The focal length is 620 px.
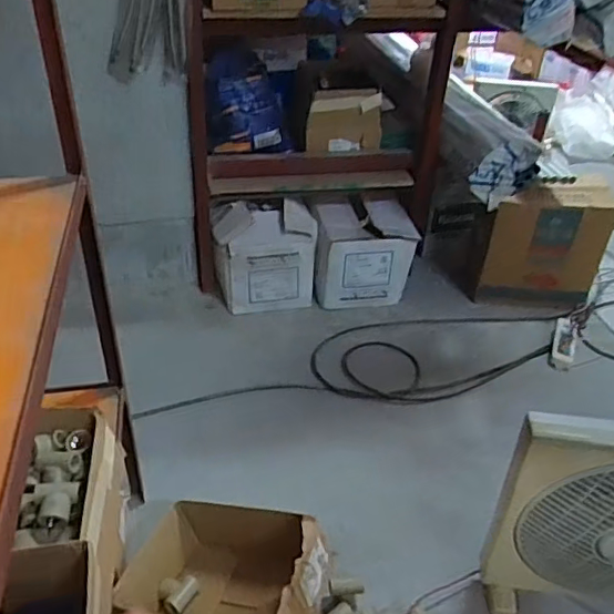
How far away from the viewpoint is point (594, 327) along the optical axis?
1.616 m

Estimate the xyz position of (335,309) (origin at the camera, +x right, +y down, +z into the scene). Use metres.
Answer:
(0.079, 0.008, 1.733)

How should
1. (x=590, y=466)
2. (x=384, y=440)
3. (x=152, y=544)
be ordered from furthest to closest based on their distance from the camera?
(x=384, y=440), (x=152, y=544), (x=590, y=466)

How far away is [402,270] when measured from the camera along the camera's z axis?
171.3 centimetres

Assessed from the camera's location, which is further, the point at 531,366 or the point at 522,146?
the point at 531,366

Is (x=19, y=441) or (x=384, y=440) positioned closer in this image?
(x=19, y=441)

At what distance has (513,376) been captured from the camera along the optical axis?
1616 mm

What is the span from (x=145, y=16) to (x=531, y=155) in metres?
0.875

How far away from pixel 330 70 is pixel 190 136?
42.8 cm

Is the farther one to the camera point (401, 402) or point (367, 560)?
point (401, 402)

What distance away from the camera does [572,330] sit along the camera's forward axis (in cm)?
161.4

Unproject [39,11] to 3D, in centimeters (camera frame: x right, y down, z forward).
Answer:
(-31.4, -34.7, 72.6)

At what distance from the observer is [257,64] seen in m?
1.584

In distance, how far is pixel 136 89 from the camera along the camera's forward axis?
1.398 meters

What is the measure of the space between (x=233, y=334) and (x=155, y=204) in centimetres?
39.9

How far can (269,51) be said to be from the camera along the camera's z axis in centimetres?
160.6

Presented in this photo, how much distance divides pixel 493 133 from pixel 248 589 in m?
1.107

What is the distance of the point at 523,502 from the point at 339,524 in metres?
0.480

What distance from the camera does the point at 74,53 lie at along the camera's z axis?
1.310 meters

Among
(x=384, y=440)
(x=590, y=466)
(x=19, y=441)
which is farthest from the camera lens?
(x=384, y=440)

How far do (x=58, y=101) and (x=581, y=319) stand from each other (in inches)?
53.89

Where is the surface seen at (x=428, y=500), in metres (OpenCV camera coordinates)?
(0.257, 0.409, 1.308)

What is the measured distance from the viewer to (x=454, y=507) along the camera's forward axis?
50.35 inches
